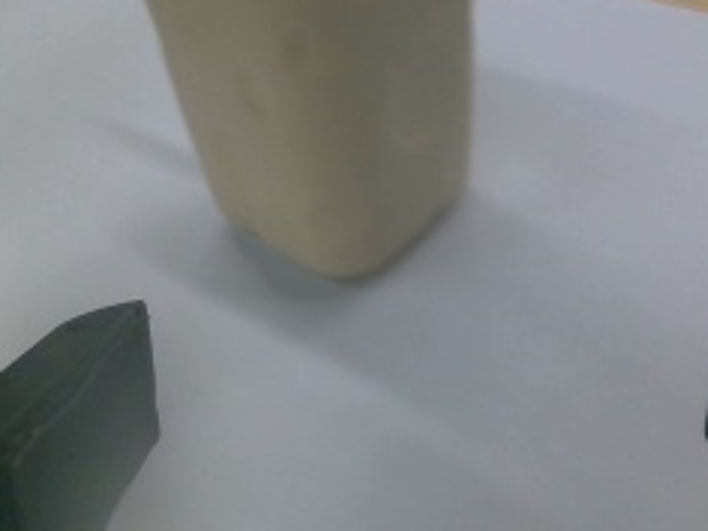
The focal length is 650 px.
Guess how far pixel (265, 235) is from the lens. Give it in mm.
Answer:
235 mm
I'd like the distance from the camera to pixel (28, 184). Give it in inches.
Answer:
11.7 in
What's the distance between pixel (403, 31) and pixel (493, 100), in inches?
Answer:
5.4 in
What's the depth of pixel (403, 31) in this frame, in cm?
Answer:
17.6 cm
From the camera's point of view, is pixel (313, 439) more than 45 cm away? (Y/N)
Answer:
N
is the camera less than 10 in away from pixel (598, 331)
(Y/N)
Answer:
Y
